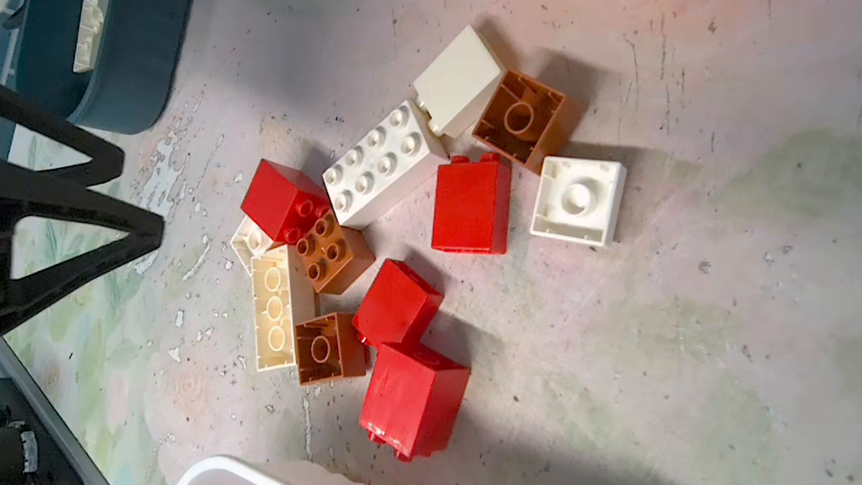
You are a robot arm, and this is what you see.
**Question:** Going sideways from the left border of the picture to the brown lego at (330, 348), would the path cross the red lego at (472, 186)'s horizontal position?
**Answer:** no

**Question:** If someone meant to list the brown lego at (330, 348) and the red lego at (472, 186) from right to left but mistakenly went left to right, which would they name first, the red lego at (472, 186) or the brown lego at (330, 348)?
**Answer:** the brown lego

